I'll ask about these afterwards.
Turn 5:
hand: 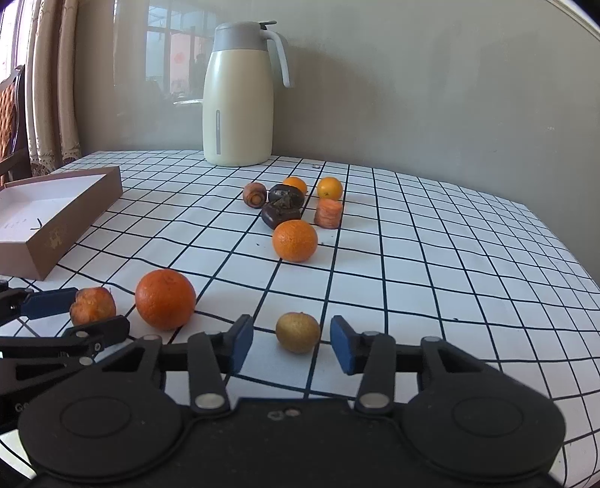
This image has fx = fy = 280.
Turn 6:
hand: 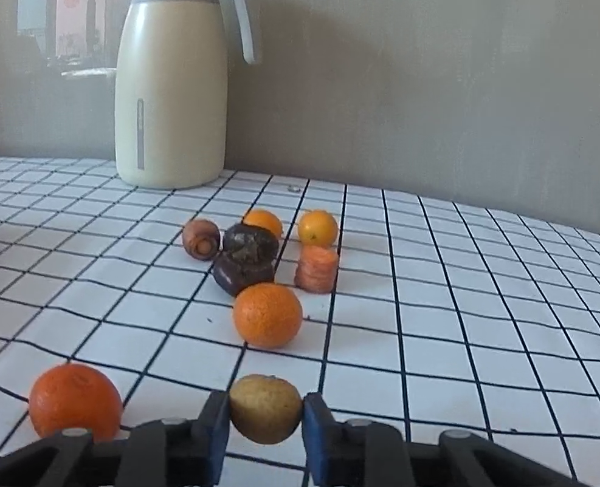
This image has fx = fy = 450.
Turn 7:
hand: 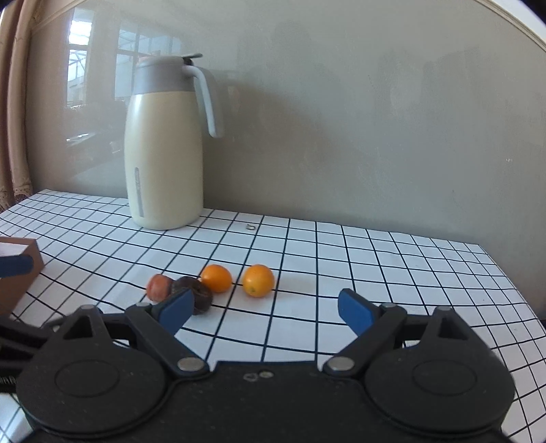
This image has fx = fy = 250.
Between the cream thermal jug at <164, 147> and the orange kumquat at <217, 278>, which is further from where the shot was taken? cream thermal jug
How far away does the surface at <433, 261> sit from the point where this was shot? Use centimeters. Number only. 36
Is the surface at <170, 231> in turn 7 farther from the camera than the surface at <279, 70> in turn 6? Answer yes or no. no
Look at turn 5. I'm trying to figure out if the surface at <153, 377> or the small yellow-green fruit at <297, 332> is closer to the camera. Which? surface at <153, 377>
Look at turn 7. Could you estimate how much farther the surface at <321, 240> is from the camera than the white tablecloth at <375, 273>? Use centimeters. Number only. 7
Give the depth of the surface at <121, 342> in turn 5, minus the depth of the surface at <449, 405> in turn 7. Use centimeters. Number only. 11
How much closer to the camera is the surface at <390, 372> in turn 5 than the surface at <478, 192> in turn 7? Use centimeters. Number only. 32
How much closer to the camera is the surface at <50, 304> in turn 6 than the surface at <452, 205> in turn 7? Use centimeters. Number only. 14
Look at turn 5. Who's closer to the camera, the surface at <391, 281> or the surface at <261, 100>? surface at <391, 281>
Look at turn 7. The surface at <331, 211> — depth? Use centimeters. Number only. 47
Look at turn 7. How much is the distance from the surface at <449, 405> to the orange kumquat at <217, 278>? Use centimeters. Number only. 25
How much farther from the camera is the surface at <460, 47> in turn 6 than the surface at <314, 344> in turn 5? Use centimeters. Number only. 35
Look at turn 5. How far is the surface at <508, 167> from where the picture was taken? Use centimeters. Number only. 46
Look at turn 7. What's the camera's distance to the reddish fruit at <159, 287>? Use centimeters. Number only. 24
